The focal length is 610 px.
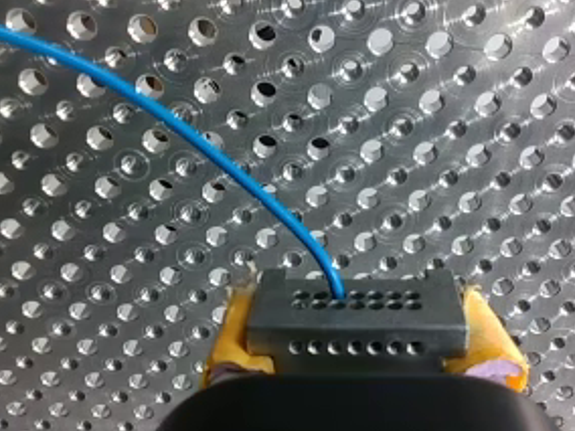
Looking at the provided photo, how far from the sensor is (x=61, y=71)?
8.79 inches

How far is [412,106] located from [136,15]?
0.10 metres

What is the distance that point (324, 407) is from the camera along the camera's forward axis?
8.4 cm

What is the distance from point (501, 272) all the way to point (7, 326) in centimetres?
21.7

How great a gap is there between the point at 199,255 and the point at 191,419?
175 millimetres

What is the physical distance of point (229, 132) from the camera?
0.753 ft

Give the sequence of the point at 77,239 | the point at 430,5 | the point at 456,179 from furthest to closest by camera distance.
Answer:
the point at 77,239, the point at 456,179, the point at 430,5

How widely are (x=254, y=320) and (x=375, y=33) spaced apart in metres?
0.12

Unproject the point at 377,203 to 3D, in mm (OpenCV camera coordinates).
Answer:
(36, -5, 239)

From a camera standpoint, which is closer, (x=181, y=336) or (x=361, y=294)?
(x=361, y=294)

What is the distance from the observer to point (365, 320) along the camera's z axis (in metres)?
0.12

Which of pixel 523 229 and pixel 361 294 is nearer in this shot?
pixel 361 294

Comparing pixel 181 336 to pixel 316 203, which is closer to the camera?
pixel 316 203

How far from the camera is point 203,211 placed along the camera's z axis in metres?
0.25

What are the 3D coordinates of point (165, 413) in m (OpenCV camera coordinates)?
(-0.059, 0.096, 0.302)

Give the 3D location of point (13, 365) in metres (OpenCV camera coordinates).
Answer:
(-0.125, 0.069, 0.293)

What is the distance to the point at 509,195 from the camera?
234 millimetres

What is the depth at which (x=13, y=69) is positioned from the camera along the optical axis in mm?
224

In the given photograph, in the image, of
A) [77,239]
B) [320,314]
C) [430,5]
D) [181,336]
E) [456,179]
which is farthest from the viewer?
[181,336]

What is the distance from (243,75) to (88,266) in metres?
0.11

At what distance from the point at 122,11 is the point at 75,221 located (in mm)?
87

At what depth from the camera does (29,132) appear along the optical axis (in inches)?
9.26

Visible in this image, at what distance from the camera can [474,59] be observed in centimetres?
20.9
